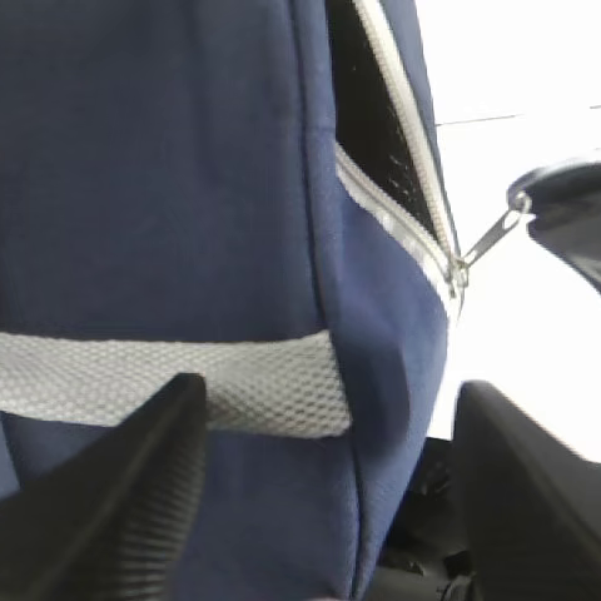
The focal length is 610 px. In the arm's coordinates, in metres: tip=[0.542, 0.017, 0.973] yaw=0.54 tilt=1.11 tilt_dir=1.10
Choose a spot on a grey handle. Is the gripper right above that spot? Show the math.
Grey handle: at (114, 377)
Where the gripper would land: (268, 454)
Gap right in the image ≈ -0.021 m
Gap up in the image ≈ 0.016 m
Image right, in the arm's axes = (cos(yaw), sin(yaw)) = (cos(0.54), sin(0.54)) = (0.858, 0.514)
Image up, in the arm's axes = (-sin(yaw), cos(yaw)) = (-0.514, 0.858)
Move = gap right · image right + gap up · image up = -0.021 · (0.858, 0.514) + 0.016 · (-0.514, 0.858) = (-0.026, 0.003) m
New position = tip + move = (0.542, 0.017) + (-0.026, 0.003) = (0.516, 0.020) m
Distance to move = √((-0.026)² + 0.003²) = 0.026 m
Lined up (within 0.02 m)? 0.026 ≥ 0.02, so no
